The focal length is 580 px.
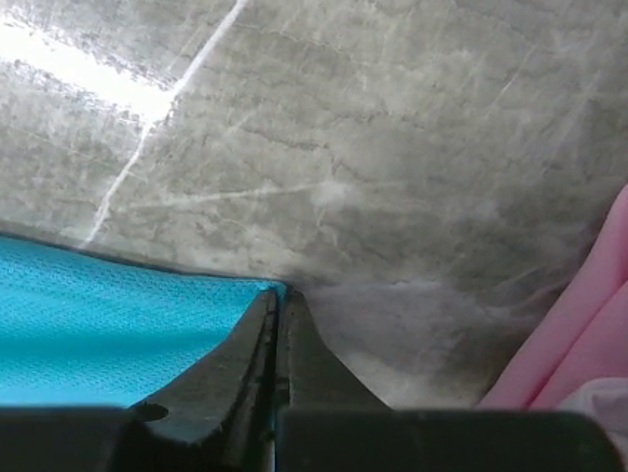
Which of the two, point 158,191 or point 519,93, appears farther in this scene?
point 158,191

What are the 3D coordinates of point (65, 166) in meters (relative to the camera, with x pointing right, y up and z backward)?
(-0.061, 0.017, -0.141)

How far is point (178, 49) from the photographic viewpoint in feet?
0.41

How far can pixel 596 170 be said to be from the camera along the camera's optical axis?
0.13 m

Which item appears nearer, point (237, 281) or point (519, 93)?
point (519, 93)

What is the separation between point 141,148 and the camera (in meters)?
0.14

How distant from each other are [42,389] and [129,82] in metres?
0.09

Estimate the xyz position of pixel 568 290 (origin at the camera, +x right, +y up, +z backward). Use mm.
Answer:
(57, -12, -131)

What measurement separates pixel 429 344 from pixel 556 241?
41 mm

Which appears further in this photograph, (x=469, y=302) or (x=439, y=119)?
(x=469, y=302)

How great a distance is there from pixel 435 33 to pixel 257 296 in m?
0.07

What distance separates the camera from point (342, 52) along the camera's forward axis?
0.12 meters

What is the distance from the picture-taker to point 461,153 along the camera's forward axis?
127mm

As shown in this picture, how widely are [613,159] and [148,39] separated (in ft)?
0.34

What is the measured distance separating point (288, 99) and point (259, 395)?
69mm

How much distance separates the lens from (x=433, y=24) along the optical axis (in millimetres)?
115

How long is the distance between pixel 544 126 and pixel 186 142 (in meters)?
0.08

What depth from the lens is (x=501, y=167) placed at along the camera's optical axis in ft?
0.42

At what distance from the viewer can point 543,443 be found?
0.03 meters

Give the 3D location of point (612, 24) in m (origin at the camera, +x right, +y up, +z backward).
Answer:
(0.057, 0.041, -0.112)

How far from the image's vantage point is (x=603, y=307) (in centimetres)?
12.6
